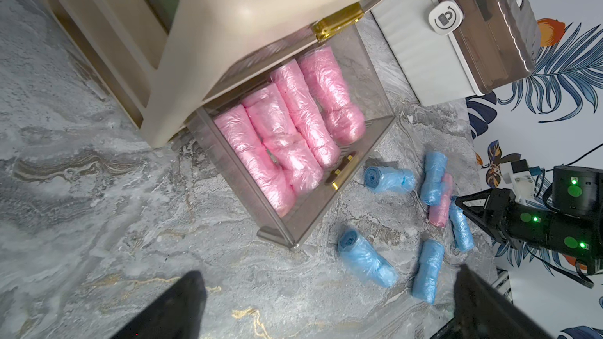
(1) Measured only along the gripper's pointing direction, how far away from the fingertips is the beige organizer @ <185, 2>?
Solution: Approx. 3.2 cm
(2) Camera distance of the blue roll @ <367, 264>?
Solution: Approx. 38.2 cm
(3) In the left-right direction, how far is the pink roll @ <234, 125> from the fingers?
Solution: 8.0 cm to the left
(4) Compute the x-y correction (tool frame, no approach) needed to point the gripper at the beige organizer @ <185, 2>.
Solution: 4.7 cm to the left / 8.6 cm up
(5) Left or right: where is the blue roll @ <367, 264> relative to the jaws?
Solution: Right
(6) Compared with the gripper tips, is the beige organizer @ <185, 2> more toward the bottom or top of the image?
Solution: Top
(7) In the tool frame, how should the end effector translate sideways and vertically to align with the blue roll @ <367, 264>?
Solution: 5.2 cm to the right / 24.0 cm down
